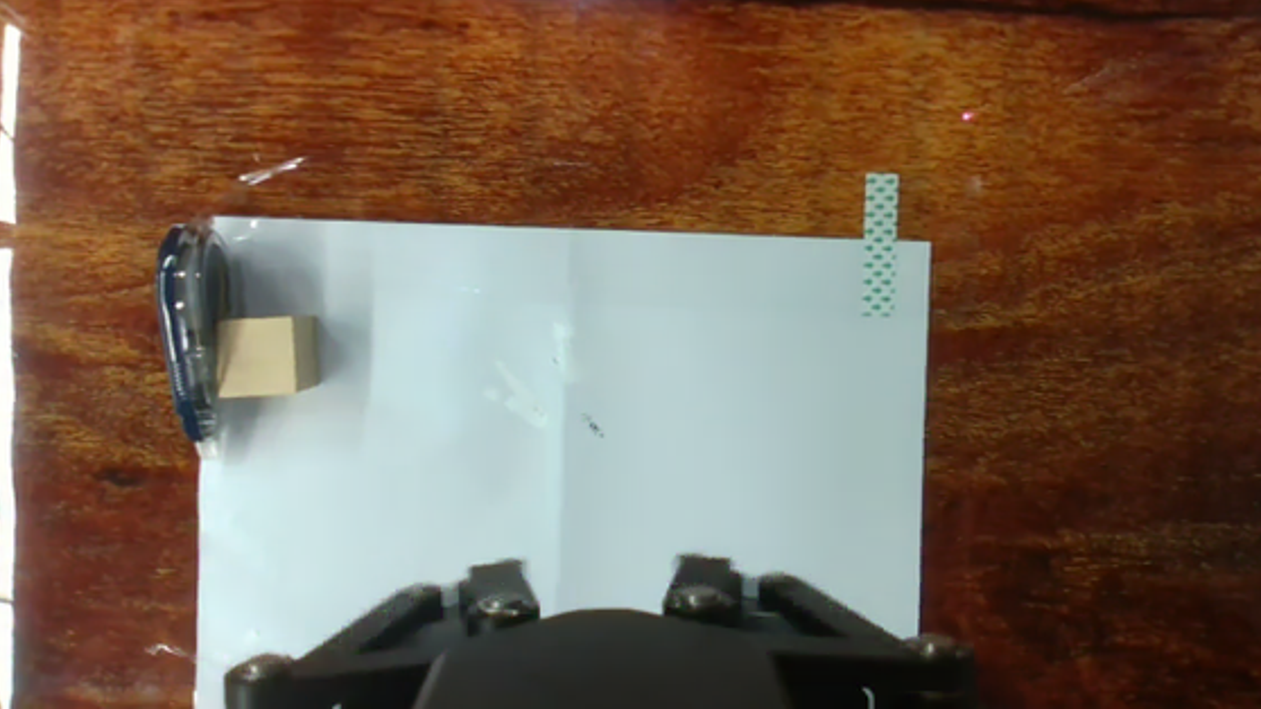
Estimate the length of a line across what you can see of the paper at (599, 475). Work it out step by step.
Real span ≈ 29.1 cm
Opposite edges: (206, 462), (920, 486)
Span in the image = sqrt((920 - 206)^2 + (486 - 462)^2) = 714 px
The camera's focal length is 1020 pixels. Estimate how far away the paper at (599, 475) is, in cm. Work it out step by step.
Depth = focal length * real span / span in the image = 1020 * 29.1 / 714 = 41.6 cm
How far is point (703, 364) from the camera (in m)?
0.417
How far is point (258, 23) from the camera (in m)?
0.418
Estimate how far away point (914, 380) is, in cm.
41.7
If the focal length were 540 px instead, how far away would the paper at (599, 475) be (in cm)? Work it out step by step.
Depth = focal length * real span / span in the image = 540 * 29.1 / 714 = 22.0 cm
